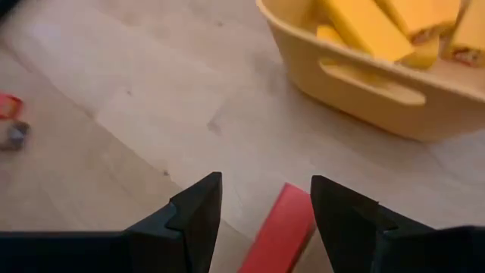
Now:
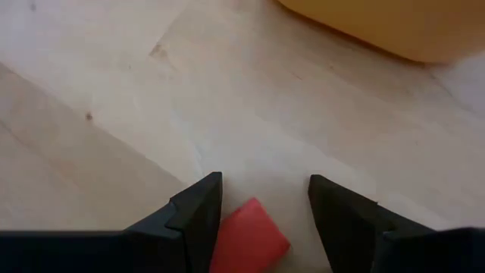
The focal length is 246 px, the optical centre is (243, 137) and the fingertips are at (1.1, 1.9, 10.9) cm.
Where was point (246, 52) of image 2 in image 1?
[276, 126]
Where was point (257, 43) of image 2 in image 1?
[283, 119]
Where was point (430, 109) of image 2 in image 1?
[423, 178]
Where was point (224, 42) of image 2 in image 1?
[260, 119]
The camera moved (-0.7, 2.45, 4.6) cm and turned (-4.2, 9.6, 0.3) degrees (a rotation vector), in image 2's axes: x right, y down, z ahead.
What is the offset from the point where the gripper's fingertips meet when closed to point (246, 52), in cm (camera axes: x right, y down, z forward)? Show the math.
In image 1: (276, 126)
Lens distortion: small
With the camera's turn undone = (276, 126) rotated by (4.2, -9.6, -0.3) degrees = (235, 108)
Shift in y = 108 - 52 = 56 px
Pixels from centre = 108 - 137 = -29 px
Depth = (focal length * move down - pixels from centre * move ahead) / shift = (246 * 2.45 - (-29) * 4.6) / 56 = (602.7 - (-133.4)) / 56 = 736.1 / 56 = 13.1 cm
Right of the camera = (x - centre x) * depth / focal length = (246 - 243) * 13.1 / 246 = 0.2 cm
Down from the camera = (y - centre y) * depth / focal length = (52 - 137) * 13.1 / 246 = -4.5 cm
From the fingertips = (right, down, depth) - fingertips = (0.2, -4.5, 13.1) - (1.1, 1.9, 10.9) = (-0.9, -6.4, 2.2) cm
Is that point where the fingertips would close? no
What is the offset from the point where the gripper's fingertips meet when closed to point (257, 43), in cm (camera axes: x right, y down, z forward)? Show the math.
In image 1: (283, 119)
Lens distortion: small
With the camera's turn undone = (283, 119) rotated by (4.2, -9.6, -0.3) degrees = (241, 101)
Shift in y = 101 - 43 = 58 px
Pixels from centre = 101 - 137 = -36 px
Depth = (focal length * move down - pixels from centre * move ahead) / shift = (246 * 2.45 - (-36) * 4.6) / 58 = (602.7 - (-165.6)) / 58 = 768.3 / 58 = 13.2 cm
Right of the camera = (x - centre x) * depth / focal length = (257 - 243) * 13.2 / 246 = 0.8 cm
Down from the camera = (y - centre y) * depth / focal length = (43 - 137) * 13.2 / 246 = -5.0 cm
From the fingertips = (right, down, depth) - fingertips = (0.8, -5.0, 13.2) - (1.1, 1.9, 10.9) = (-0.3, -6.9, 2.3) cm
Is that point where the fingertips would close? no
